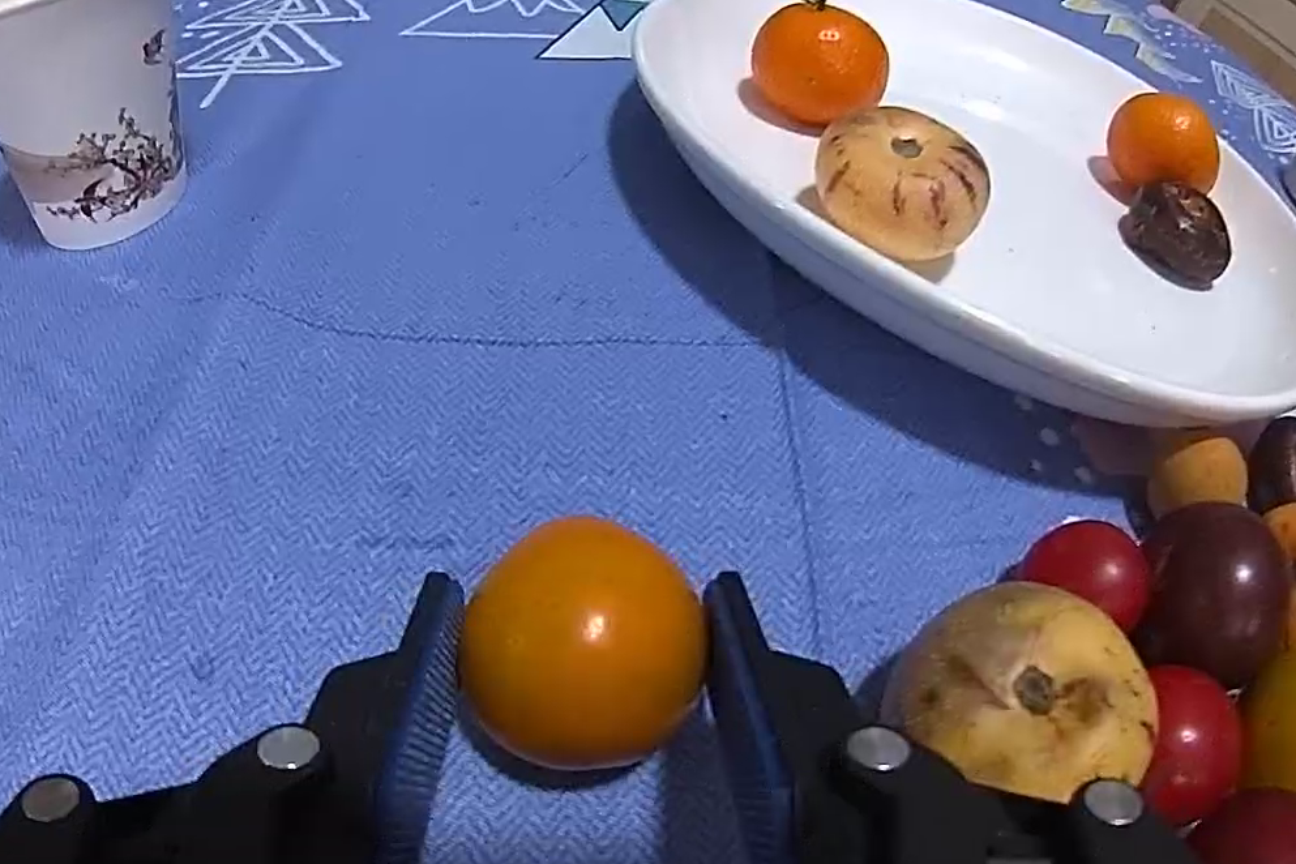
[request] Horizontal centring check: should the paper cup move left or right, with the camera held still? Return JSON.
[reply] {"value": "right"}
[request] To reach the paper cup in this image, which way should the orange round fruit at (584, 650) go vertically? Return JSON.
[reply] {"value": "up"}
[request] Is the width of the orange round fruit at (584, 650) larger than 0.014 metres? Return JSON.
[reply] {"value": true}
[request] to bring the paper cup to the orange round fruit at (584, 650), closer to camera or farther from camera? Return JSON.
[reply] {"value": "closer"}
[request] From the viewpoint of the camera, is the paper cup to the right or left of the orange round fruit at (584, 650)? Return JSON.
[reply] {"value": "left"}
